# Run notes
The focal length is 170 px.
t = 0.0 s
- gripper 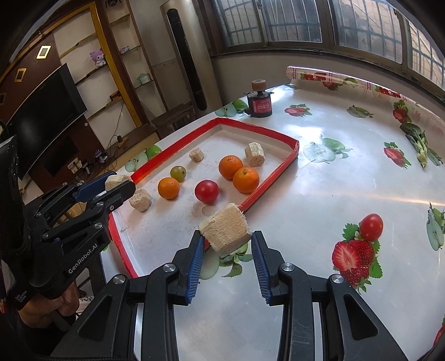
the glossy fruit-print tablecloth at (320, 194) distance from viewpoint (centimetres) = 21.0
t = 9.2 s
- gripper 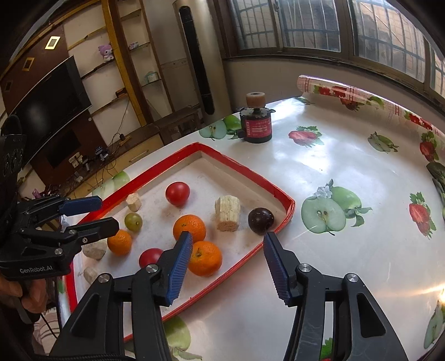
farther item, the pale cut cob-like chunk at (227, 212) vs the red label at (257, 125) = red label
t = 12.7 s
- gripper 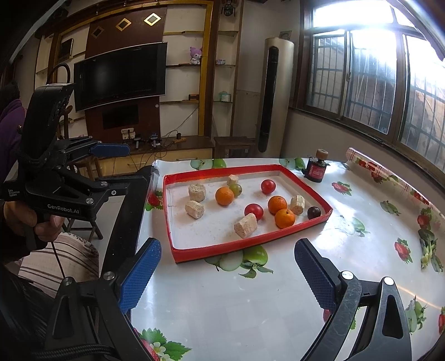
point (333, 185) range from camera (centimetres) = 44.1
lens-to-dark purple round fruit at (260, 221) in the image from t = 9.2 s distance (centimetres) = 17.2
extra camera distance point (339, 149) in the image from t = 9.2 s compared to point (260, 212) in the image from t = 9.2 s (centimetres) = 8.2
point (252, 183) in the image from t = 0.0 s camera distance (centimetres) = 22.3
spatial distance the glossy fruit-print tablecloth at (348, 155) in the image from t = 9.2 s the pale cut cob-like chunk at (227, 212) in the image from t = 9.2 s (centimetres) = 23.8
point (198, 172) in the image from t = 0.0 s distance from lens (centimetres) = 29.2
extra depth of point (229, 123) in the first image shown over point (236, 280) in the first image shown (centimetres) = 18.5
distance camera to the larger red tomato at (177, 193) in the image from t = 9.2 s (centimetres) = 21.6
